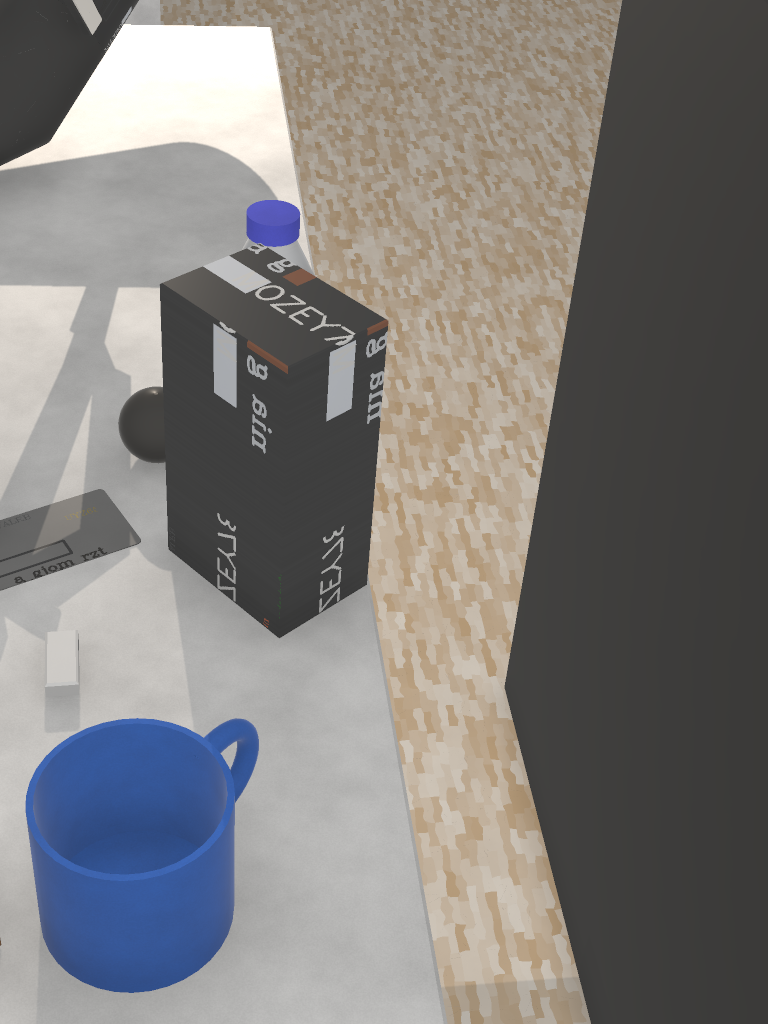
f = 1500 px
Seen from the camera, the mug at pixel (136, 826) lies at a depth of 676 millimeters.
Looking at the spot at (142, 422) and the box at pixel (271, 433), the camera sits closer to the box at pixel (271, 433).
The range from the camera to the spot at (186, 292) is 718 millimeters.
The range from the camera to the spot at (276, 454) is 712 millimeters.
